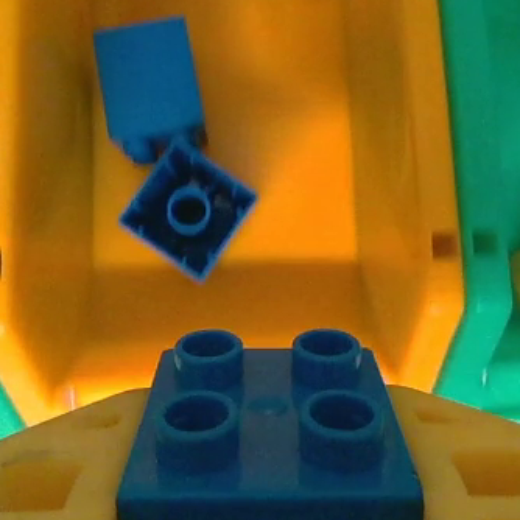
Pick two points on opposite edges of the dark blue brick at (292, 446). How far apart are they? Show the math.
Physical size ≈ 3.0 cm
Endpoints: (133, 446), (407, 446)
Size in pixels = 407 − 133 = 274 px
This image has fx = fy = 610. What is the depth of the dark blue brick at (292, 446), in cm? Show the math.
Distance = focal length × physical size ÷ size in pixels = 610 × 3.0 ÷ 274 = 6.7 cm
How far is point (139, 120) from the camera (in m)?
0.199
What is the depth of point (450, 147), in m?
0.157
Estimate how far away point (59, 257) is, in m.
0.184
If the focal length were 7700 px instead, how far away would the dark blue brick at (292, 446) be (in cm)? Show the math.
Distance = focal length × physical size ÷ size in pixels = 7700 × 3.0 ÷ 274 = 84.3 cm
